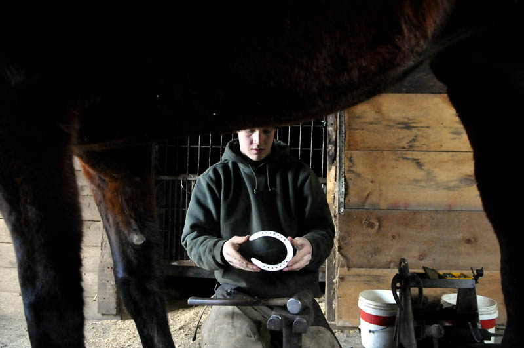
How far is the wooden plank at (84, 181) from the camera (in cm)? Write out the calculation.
Edges: (79, 170), (86, 195)
Actual span ≈ 14.7 cm
Span in pixels = √((86 - 79)² + (195 - 170)²) = 26 px
Focal length ≈ 400 px
Depth = focal length × actual span / span in pixels = 400 × 14.7 / 26 = 226.2 cm
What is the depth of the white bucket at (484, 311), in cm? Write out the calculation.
Edges: (441, 295), (495, 341)
Actual span ≈ 26.4 cm
Span in pixels = √((495 - 441)² + (341 - 295)²) = 71 px
Depth = focal length × actual span / span in pixels = 400 × 26.4 / 71 = 148.7 cm
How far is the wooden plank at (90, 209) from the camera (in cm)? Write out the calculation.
Edges: (86, 195), (92, 220)
Actual span ≈ 15.0 cm
Span in pixels = √((92 - 86)² + (220 - 195)²) = 26 px
Depth = focal length × actual span / span in pixels = 400 × 15.0 / 26 = 230.8 cm
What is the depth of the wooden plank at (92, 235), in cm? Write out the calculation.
Edges: (92, 221), (92, 246)
Actual span ≈ 14.3 cm
Span in pixels = 246 - 221 = 25 px
Depth = focal length × actual span / span in pixels = 400 × 14.3 / 25 = 228.8 cm
